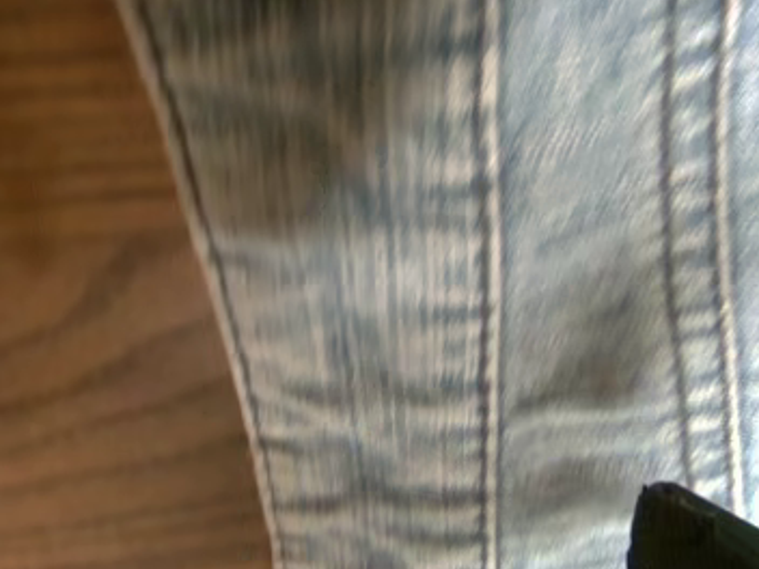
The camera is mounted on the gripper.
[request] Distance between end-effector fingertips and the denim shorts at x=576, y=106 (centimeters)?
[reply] 6.8
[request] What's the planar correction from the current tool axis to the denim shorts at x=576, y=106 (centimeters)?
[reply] right by 3.9, up by 4.8
